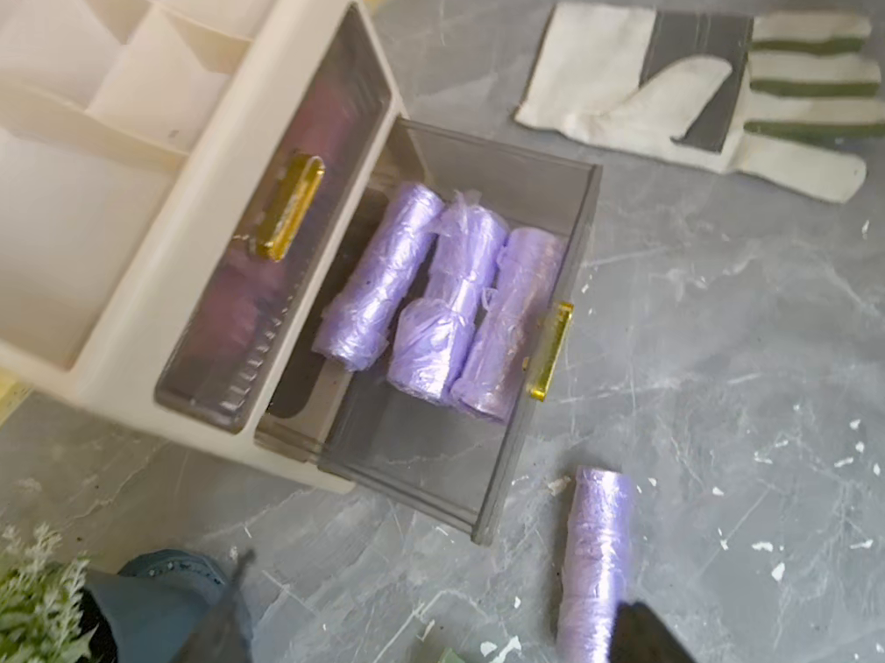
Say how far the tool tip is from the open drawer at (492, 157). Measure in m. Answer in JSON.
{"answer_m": 0.260}
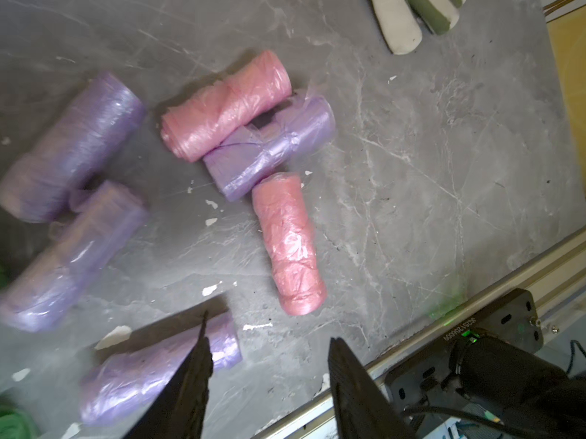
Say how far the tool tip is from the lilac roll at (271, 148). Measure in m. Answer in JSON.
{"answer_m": 0.130}
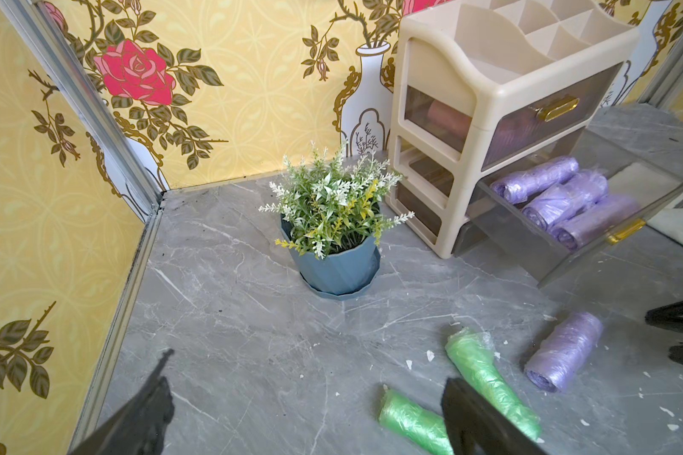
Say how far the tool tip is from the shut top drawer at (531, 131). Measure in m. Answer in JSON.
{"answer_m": 0.386}
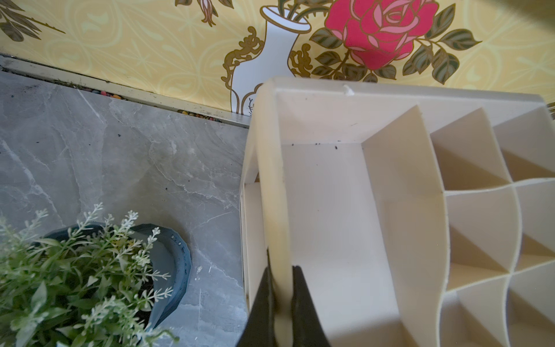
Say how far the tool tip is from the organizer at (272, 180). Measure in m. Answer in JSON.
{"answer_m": 0.046}
